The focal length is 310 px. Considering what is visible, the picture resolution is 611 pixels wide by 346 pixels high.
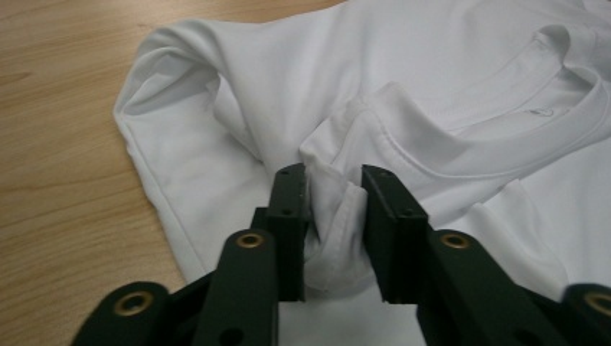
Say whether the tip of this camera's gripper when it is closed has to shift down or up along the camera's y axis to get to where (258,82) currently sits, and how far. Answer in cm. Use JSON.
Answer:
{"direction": "up", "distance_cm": 4.1}

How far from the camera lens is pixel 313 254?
0.287 feet

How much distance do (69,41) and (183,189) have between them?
10.9 cm

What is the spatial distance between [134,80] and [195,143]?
3.4 centimetres

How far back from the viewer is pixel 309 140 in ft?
0.365

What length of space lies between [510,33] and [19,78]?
0.262m

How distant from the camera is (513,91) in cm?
16.3

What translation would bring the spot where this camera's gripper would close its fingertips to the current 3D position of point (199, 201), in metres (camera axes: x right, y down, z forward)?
(-0.049, 0.003, 0.002)

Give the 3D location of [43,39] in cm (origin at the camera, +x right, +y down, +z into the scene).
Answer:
(-12.9, -6.6, 15.3)

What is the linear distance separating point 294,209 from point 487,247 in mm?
75

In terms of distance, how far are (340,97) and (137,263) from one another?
9.9 cm

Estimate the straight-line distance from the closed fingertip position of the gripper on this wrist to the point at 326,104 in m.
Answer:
0.038

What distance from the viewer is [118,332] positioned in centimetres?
4.9

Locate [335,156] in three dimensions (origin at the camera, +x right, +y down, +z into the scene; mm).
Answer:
(10, -6, 107)

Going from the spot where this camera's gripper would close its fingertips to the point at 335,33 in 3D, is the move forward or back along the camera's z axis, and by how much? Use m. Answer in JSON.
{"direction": "forward", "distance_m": 0.049}

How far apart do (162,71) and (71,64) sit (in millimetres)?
60

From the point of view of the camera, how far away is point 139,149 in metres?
0.124

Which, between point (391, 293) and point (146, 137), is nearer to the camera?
point (391, 293)

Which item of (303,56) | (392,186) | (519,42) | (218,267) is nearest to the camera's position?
(218,267)

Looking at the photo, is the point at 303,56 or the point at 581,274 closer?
the point at 581,274

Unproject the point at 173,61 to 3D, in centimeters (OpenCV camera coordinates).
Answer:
(-5.2, -4.4, 12.2)

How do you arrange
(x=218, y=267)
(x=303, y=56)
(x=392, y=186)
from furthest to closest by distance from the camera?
(x=303, y=56) > (x=392, y=186) > (x=218, y=267)

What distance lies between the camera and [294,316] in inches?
3.33

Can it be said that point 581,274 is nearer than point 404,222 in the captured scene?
No

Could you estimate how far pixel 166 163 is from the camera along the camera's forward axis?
12.2 centimetres

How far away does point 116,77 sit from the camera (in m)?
0.145

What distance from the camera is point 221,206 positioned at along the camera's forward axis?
11.1cm
